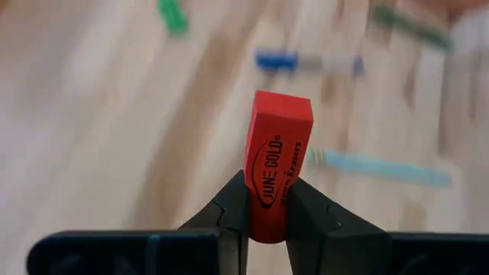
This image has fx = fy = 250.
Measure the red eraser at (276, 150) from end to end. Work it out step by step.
True span ≈ 5.3 cm
Opposite edges: (260, 242), (286, 95)
Span in the image = √((286 − 260)² + (242 − 95)²) = 149 px
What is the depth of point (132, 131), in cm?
22.9
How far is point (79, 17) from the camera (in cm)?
24.6
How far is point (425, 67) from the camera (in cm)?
33.8
